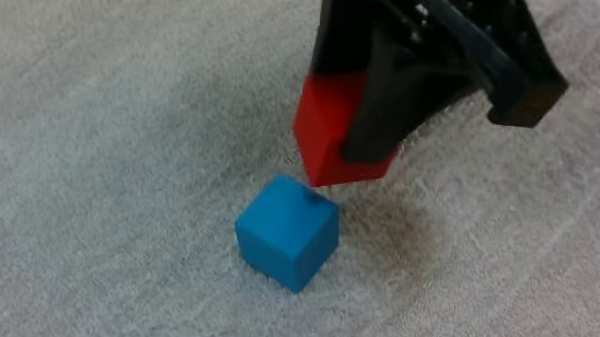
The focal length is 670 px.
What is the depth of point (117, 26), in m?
0.492
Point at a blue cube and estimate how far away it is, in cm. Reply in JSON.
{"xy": [287, 231], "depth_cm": 35.0}
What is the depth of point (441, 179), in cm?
39.5
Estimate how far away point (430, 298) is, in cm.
36.1
